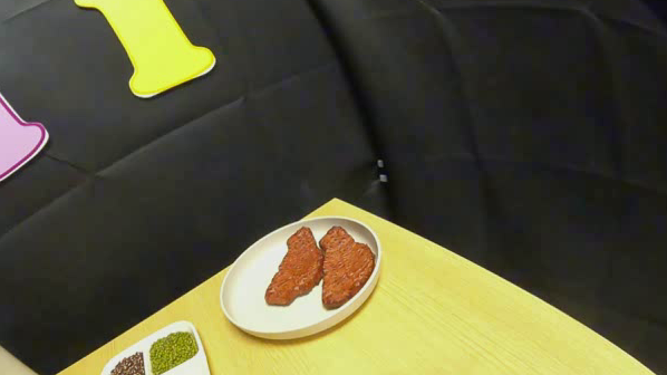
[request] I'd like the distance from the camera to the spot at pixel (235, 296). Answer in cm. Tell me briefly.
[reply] Maybe 40.1 centimeters.
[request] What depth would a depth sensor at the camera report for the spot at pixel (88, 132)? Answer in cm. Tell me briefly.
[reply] Close to 47.6 centimeters.
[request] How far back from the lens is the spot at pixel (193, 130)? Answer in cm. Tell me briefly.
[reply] Estimated at 59.2 centimeters.
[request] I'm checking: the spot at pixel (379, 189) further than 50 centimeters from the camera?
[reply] Yes.
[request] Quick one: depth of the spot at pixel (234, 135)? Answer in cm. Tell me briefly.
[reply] Estimated at 64.3 centimeters.
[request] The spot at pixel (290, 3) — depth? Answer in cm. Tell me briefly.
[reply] Around 70.1 centimeters.
